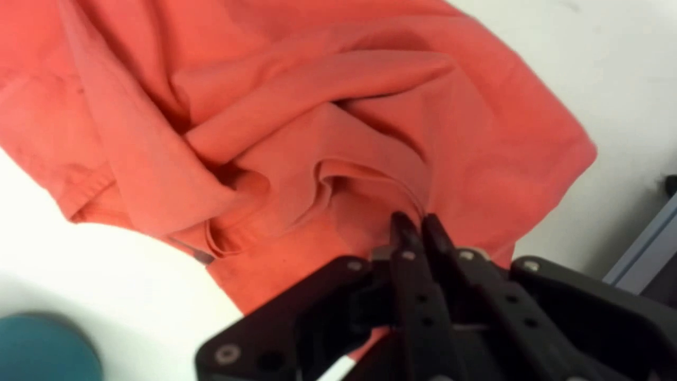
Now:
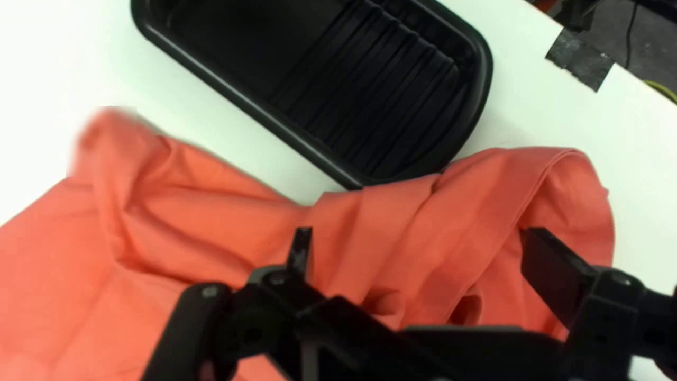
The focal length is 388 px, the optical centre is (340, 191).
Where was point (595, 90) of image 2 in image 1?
out of view
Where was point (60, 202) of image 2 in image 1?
out of view
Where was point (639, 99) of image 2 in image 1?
out of view
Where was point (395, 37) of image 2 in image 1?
out of view
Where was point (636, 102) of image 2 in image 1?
out of view
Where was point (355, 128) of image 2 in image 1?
out of view
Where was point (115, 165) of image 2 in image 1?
out of view
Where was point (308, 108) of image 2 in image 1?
out of view
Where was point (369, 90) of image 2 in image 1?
out of view
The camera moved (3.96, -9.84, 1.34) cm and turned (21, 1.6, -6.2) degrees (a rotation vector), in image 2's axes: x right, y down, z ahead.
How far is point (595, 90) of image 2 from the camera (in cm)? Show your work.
In image 1: out of view, so can't triangulate
Depth by eye ≈ 30.4 cm
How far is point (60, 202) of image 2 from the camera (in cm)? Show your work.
In image 1: out of view, so can't triangulate
Depth by eye ≈ 24.8 cm
